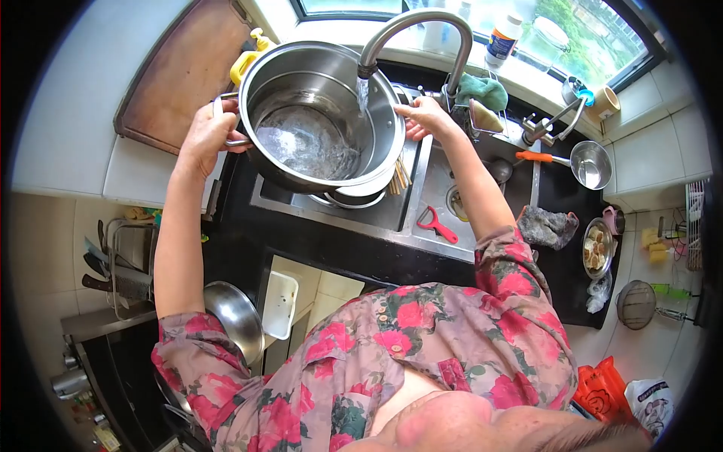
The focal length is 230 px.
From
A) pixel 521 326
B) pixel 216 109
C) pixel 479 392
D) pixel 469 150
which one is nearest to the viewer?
pixel 479 392

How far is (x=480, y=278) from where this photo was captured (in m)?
0.334

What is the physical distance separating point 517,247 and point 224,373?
421mm

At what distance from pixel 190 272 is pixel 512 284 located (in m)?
0.407

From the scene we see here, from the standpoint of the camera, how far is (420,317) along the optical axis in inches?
11.79

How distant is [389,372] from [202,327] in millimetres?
238

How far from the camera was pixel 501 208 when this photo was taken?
323mm

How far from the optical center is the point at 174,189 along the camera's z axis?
7.63 inches

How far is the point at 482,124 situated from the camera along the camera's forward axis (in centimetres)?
41.9

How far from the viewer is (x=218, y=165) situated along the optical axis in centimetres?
53.7

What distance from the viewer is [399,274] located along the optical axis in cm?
54.5

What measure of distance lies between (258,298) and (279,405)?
44.1 cm

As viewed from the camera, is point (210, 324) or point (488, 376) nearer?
point (488, 376)

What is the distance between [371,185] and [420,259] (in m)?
0.220

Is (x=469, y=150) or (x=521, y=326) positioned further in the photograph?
(x=469, y=150)

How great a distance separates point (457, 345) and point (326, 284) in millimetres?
1268

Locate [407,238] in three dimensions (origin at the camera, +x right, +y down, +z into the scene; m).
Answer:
(0.101, 0.009, 0.540)

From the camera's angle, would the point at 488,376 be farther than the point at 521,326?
No

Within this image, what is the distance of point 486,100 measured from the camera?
0.412 metres

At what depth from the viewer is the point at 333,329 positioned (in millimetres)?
304

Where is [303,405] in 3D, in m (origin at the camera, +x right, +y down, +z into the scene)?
(-0.067, 0.184, 0.195)

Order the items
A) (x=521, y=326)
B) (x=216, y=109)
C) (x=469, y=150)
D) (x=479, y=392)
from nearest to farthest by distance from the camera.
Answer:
(x=479, y=392) < (x=521, y=326) < (x=216, y=109) < (x=469, y=150)

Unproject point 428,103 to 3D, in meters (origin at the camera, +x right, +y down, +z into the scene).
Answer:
(0.118, -0.243, 0.370)
